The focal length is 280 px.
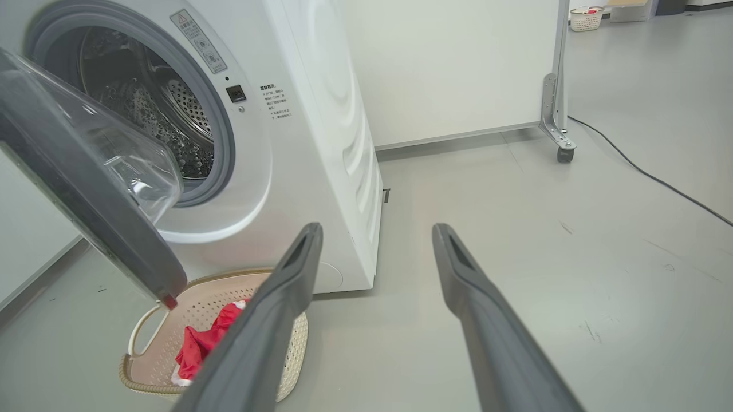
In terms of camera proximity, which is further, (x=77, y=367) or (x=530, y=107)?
(x=530, y=107)

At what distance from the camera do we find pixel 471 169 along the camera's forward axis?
100.4 centimetres

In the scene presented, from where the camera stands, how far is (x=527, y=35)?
0.828 metres

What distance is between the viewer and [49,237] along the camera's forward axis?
1.183 metres

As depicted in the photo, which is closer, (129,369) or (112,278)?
(129,369)

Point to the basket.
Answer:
(184, 312)

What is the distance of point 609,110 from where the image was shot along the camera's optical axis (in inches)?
42.04

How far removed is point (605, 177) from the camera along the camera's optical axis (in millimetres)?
786

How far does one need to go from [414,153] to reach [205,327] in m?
0.994

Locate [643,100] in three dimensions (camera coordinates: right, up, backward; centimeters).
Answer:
(112.0, 51.5, -106.3)

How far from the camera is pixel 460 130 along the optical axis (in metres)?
1.052

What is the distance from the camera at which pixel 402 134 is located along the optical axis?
108.5cm

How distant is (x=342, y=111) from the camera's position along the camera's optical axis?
611mm

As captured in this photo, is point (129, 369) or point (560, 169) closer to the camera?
point (129, 369)

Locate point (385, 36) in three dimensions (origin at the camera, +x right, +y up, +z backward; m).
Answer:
(0.066, 0.607, -0.874)

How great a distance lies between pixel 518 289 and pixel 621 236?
286mm

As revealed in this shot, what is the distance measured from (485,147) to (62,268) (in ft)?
6.331

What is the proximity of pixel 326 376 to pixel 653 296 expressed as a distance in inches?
25.35
